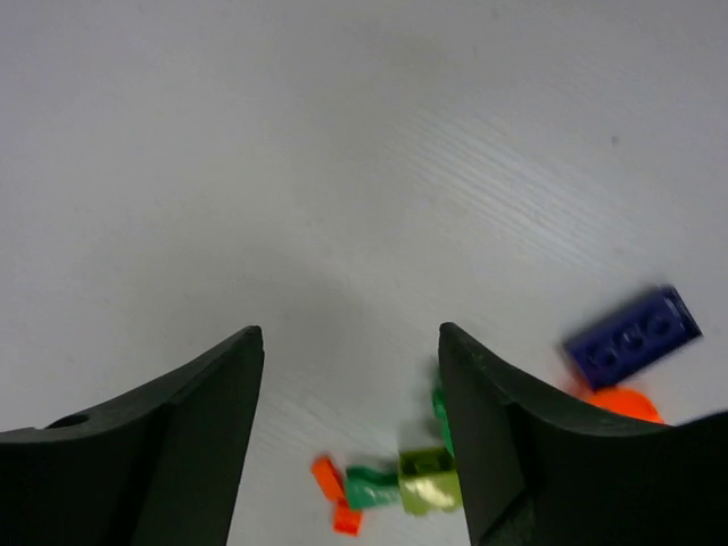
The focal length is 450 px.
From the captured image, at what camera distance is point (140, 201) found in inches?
10.12

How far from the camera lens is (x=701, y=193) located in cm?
23.8

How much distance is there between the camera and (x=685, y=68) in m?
0.23

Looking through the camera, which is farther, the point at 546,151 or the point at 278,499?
the point at 278,499

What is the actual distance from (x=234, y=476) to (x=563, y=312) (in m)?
0.20

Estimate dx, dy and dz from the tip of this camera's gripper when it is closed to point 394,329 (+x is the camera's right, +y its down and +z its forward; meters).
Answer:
(0.021, 0.011, 0.105)

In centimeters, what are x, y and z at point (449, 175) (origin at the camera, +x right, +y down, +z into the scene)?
(4.6, -5.5, 24.5)

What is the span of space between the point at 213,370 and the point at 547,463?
0.07 meters

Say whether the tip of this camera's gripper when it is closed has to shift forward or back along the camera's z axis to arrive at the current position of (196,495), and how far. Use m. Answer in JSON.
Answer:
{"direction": "back", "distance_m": 0.061}

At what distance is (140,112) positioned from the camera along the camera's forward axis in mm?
253

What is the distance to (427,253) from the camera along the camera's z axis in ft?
0.82

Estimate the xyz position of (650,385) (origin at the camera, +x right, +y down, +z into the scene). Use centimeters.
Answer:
(15.9, 6.1, 24.9)

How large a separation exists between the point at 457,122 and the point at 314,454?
0.675 feet

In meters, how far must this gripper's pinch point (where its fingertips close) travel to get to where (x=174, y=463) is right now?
0.08

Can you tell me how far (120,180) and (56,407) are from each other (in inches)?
5.70

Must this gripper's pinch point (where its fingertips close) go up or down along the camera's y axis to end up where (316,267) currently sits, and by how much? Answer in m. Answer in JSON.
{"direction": "up", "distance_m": 0.024}

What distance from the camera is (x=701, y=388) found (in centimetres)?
24.7

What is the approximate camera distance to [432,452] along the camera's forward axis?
0.840 ft

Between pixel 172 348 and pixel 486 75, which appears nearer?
pixel 486 75

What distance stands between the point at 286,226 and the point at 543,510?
0.695ft

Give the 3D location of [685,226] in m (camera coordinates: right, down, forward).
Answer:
(0.172, -0.027, 0.240)

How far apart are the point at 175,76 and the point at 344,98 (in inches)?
3.78

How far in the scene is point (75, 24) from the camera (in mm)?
251

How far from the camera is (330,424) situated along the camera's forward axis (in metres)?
0.26
